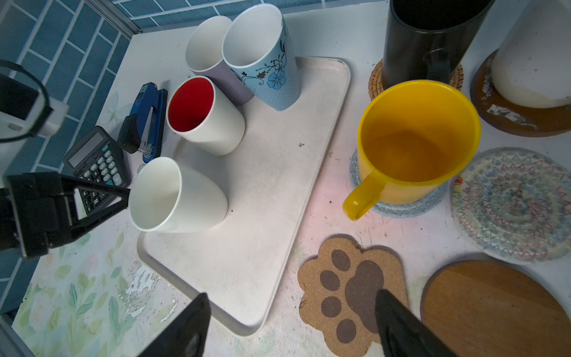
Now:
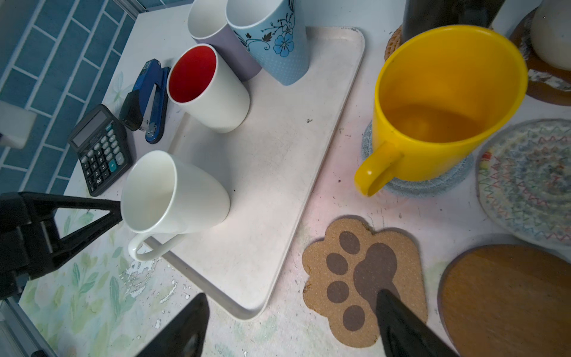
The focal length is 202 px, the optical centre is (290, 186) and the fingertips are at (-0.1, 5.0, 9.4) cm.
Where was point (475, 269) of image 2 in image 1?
[451, 283]
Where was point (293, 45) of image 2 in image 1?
[285, 79]
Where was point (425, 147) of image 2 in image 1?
[402, 183]
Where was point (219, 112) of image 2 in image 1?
[216, 136]
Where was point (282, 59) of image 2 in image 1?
[275, 91]
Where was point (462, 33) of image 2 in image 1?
[428, 86]
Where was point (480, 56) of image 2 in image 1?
[444, 105]
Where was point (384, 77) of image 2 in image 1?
[366, 120]
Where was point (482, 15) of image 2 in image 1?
[447, 65]
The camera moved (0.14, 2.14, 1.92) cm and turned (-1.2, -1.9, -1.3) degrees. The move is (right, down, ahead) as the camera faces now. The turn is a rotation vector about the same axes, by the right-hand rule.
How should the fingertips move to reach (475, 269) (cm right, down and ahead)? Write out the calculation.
Match in image 1: (451, 283)
Lens distortion: small
Corrected for the turn = (451, 283) rotated by (1.2, 1.9, 1.3) degrees = (458, 284)
Shift in x = 458 - 475 = -17 px
Pixels from centre = 458 - 290 = 168 px
Depth = (focal length * move right - pixels from centre * move ahead) / shift = (202 * 0.14 - 168 * 1.92) / (-17) = (28.28 - 322.56) / (-17) = -294.28 / (-17) = 17.3 cm
Right of the camera ~ 16.0 cm
Down from the camera ~ 6.7 cm
Offset = (right, down, depth) - fingertips = (16.0, 6.7, 17.3) - (-0.1, 5.0, 9.4) = (16.1, 1.7, 7.9) cm
Between the fingers? no
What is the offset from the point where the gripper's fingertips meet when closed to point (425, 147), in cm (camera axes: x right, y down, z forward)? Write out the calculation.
Match in image 1: (402, 183)
Lens distortion: small
Corrected for the turn = (402, 183) rotated by (1.2, 1.9, 1.3) degrees = (411, 181)
Shift in y = 181 - 147 = 34 px
Pixels from centre = 181 - 186 = -5 px
Depth = (focal length * move down - pixels from centre * move ahead) / shift = (202 * 2.14 - (-5) * 1.92) / 34 = (432.28 - (-9.6)) / 34 = 441.88 / 34 = 13.0 cm
Right of the camera = (x - centre x) * depth / focal length = (425 - 290) * 13.0 / 202 = 8.7 cm
Down from the camera = (y - centre y) * depth / focal length = (147 - 186) * 13.0 / 202 = -2.5 cm
Offset = (right, down, depth) - fingertips = (8.7, -2.5, 13.0) - (-0.1, 5.0, 9.4) = (8.8, -7.5, 3.6) cm
Between the fingers? no
